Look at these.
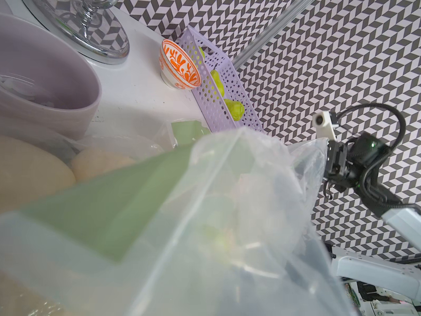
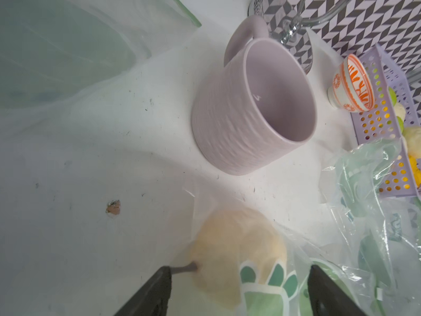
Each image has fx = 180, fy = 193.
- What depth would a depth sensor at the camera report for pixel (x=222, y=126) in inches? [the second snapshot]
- about 5.8 in
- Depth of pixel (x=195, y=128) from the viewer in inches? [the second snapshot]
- about 7.0 in
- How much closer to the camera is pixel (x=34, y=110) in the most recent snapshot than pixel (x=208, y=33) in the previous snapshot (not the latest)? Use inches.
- 19.3 in
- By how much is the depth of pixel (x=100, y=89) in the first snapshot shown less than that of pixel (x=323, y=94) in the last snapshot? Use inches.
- 5.7 in
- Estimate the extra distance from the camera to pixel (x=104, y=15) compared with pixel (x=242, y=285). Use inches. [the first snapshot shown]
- about 9.3 in
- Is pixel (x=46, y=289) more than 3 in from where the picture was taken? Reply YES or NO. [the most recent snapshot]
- YES
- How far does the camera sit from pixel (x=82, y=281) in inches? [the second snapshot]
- about 5.0 in
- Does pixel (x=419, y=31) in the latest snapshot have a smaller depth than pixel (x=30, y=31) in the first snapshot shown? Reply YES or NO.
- NO
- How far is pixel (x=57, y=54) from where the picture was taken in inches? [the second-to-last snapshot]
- about 8.4 in
